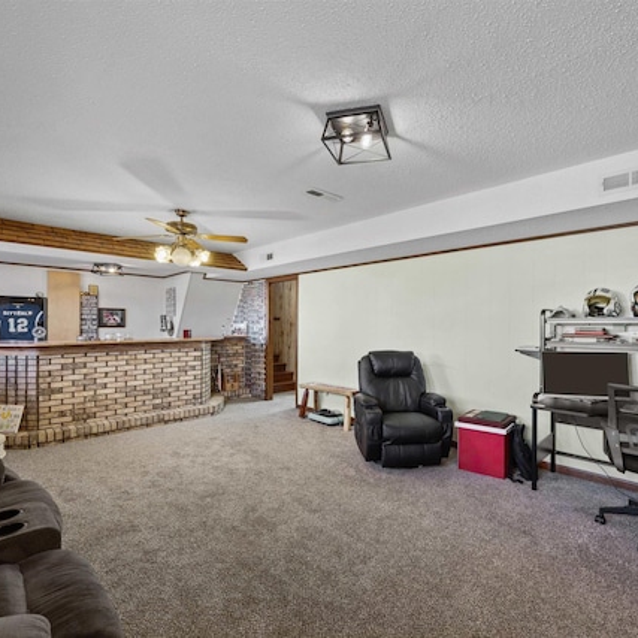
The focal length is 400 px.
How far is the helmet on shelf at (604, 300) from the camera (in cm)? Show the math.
Edges: (583, 302), (620, 302)
Actual size ≈ 32.7 cm
Apparent size = 620 - 583 = 37 px
Distance from the camera = focal length × actual size / apparent size = 400 × 32.7 / 37 = 353.5 cm
